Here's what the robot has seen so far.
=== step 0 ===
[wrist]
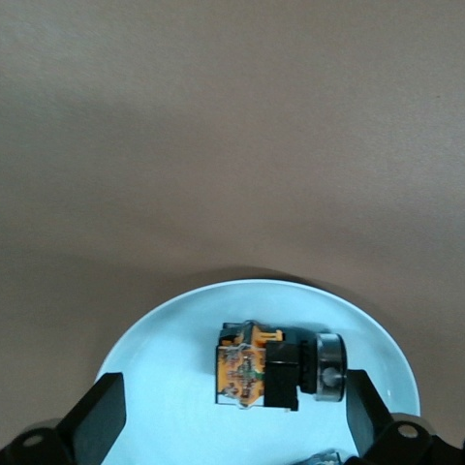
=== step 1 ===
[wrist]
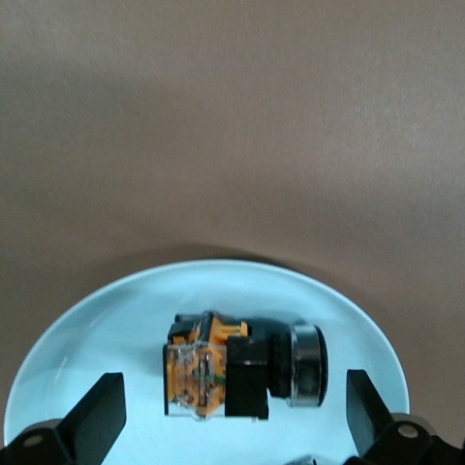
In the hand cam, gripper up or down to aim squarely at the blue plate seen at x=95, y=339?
Up.
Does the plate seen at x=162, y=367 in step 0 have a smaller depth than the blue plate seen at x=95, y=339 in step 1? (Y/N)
N.
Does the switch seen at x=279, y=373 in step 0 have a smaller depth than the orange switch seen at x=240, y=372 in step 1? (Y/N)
N.
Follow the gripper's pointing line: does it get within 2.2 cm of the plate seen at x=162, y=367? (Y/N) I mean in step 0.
N.
